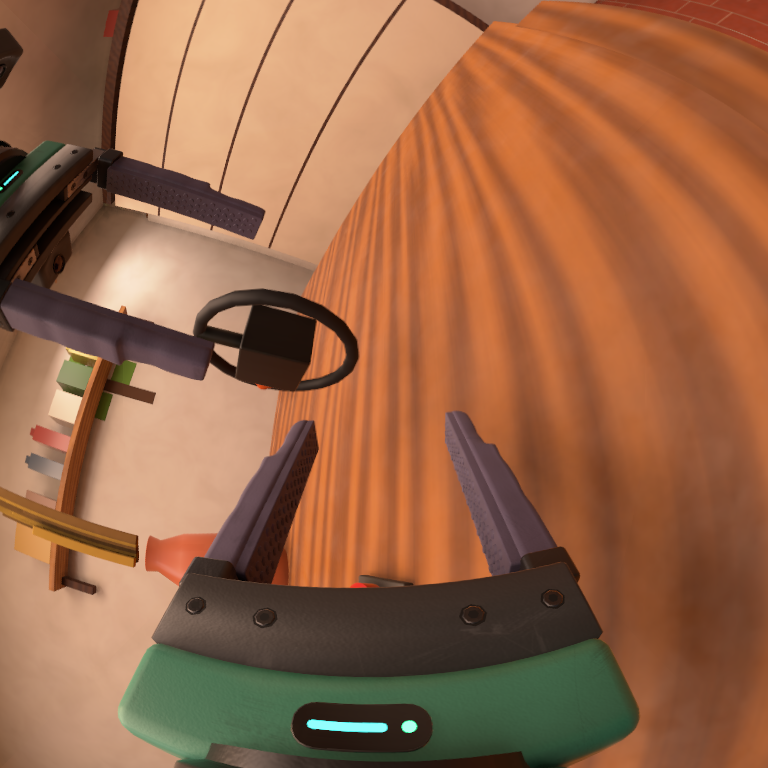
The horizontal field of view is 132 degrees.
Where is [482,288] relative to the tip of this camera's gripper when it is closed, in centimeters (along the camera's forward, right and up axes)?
(6.6, 7.5, 9.5)

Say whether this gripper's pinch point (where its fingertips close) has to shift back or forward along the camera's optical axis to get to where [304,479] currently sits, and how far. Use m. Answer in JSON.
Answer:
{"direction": "back", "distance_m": 0.032}

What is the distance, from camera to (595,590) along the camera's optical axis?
10.5 cm

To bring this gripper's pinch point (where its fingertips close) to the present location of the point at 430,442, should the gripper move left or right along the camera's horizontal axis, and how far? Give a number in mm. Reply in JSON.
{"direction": "right", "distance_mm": 36}

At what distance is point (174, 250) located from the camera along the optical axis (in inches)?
95.75

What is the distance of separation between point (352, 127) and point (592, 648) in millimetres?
1948

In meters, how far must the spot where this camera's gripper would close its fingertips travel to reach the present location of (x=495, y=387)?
0.08

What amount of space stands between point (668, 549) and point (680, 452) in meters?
0.04

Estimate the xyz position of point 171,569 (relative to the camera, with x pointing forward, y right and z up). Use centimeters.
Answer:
(38.8, -33.1, -28.9)

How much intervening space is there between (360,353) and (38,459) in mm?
2247

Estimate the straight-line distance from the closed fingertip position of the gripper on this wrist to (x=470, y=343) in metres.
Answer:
0.10

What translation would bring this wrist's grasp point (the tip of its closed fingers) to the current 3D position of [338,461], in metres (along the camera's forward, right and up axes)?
(0.228, -0.054, -0.070)

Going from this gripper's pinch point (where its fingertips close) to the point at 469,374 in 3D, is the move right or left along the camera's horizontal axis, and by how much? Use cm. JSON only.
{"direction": "right", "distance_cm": 6.1}

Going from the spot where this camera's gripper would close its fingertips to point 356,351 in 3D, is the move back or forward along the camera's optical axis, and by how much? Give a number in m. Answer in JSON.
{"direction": "forward", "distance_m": 0.071}

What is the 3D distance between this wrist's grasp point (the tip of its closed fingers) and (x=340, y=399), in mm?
279

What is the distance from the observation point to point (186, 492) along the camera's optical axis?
1840 millimetres

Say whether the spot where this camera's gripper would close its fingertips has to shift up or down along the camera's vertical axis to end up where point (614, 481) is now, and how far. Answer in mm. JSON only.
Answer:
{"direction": "down", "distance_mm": 18}

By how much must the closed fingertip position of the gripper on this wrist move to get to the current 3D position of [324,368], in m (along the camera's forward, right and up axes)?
(0.380, -0.097, 0.050)

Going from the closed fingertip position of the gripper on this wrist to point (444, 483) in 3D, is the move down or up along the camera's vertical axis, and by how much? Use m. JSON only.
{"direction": "down", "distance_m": 0.044}

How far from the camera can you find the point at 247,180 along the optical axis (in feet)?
5.36
